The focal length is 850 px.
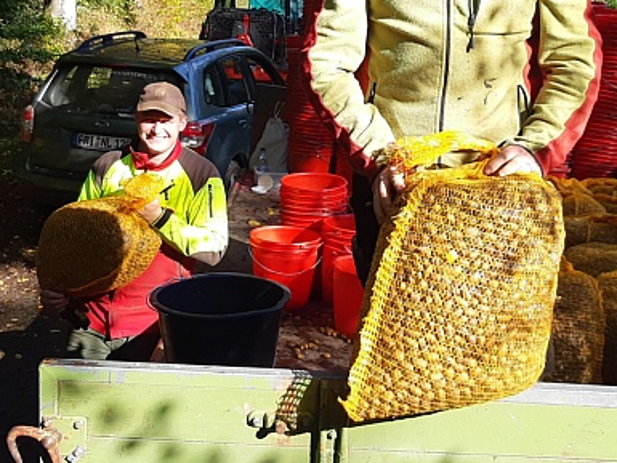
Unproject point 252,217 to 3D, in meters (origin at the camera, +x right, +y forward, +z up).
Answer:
(-0.38, 5.85, 0.11)

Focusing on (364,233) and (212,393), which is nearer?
(212,393)

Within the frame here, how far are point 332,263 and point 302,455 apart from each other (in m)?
2.91

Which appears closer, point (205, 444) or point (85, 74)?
point (205, 444)

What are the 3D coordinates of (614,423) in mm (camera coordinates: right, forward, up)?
(658, 1826, -410)

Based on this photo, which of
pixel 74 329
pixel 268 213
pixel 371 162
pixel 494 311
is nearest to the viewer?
pixel 494 311

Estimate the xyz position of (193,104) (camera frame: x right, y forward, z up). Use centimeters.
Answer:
(-100, 737, 111)

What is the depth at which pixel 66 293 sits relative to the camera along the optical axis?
3070mm

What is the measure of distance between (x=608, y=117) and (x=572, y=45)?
4.08 metres

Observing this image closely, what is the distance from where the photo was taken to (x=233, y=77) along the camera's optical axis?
331 inches

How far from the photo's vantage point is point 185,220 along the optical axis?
3.29 meters

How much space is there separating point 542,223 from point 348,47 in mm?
876

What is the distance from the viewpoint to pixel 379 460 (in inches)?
73.7

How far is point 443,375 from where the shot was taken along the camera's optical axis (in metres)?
1.72

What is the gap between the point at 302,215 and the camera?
517 centimetres

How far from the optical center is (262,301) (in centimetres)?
296

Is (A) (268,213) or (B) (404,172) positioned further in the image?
(A) (268,213)

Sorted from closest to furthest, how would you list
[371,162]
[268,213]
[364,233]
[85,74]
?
[371,162], [364,233], [268,213], [85,74]

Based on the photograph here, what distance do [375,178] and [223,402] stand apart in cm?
68

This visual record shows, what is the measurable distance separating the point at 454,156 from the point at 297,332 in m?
2.65

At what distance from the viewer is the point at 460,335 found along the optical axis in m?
1.73

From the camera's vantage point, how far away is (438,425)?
6.03 feet

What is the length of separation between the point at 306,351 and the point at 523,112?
2065 mm
